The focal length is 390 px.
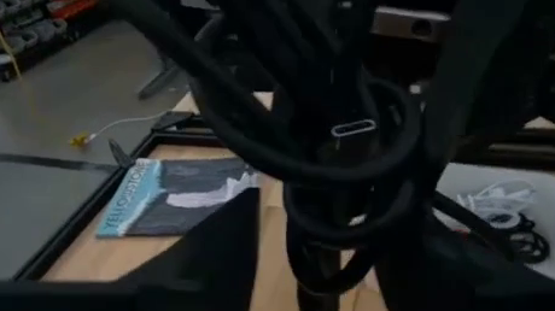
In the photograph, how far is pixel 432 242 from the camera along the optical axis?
2.86 inches

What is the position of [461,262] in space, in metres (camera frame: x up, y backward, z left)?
(-0.018, -0.065, -0.031)

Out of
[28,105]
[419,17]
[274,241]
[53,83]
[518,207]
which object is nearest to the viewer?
[419,17]

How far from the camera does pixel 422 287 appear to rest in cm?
7.3

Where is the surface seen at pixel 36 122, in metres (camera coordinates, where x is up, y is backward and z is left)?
(0.267, -3.133, 1.926)

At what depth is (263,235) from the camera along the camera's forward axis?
1.679 feet

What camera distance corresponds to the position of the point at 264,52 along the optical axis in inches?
3.28

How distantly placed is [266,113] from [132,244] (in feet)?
1.696

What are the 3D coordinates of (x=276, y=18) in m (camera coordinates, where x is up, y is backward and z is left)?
(0.029, -0.083, 0.000)

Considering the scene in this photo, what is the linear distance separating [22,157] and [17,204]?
56.8 centimetres

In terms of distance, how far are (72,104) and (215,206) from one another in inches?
127.19

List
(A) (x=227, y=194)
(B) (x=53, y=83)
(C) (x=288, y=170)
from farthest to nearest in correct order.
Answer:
(B) (x=53, y=83) → (A) (x=227, y=194) → (C) (x=288, y=170)

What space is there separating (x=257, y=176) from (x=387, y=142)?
51.6 centimetres

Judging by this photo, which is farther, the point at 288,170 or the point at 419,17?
the point at 419,17

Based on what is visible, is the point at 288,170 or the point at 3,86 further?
the point at 3,86

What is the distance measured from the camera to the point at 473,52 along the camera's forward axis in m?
0.098

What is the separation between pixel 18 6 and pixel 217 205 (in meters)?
4.790

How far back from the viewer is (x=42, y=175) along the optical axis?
2.506 meters

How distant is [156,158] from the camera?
0.692 m

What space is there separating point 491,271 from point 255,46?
61 millimetres

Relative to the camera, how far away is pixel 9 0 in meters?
4.124

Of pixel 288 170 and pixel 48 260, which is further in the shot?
pixel 48 260

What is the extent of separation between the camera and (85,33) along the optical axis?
16.236 feet
